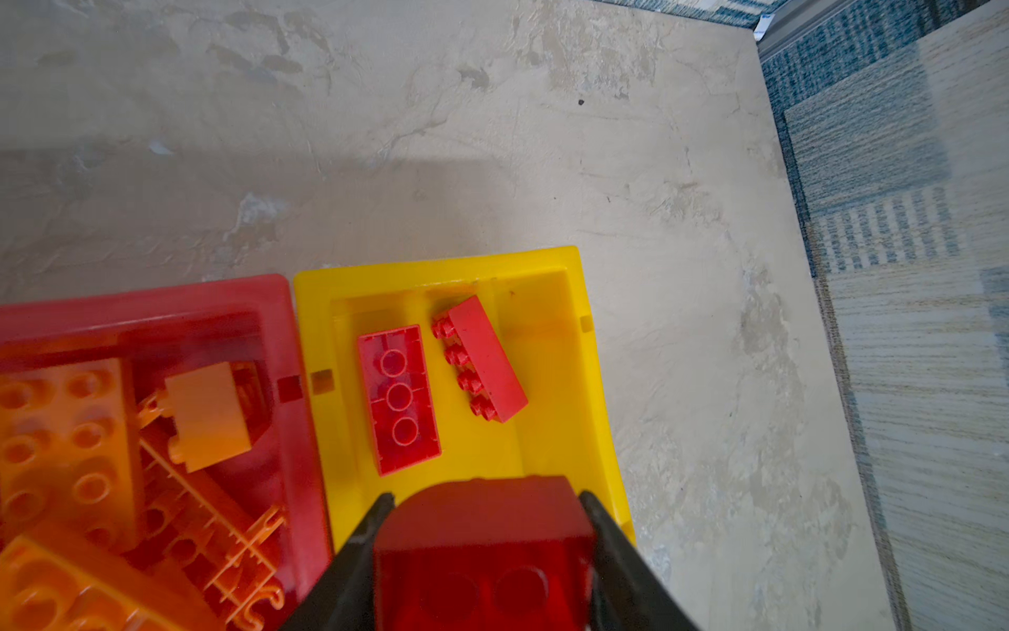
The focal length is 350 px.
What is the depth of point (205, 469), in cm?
15.9
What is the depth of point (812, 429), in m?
0.363
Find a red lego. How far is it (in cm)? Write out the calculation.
Pixel: (478, 351)
Edge pixels: (452, 308), (506, 420)
Size in the image = √((506 - 452)² + (420 - 308)²) = 124 px
Physical size ≈ 6.3 cm
Depth = focal length × physical size / size in the image = 350 × 6.3 / 124 = 17.8 cm
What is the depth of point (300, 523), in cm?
10.9
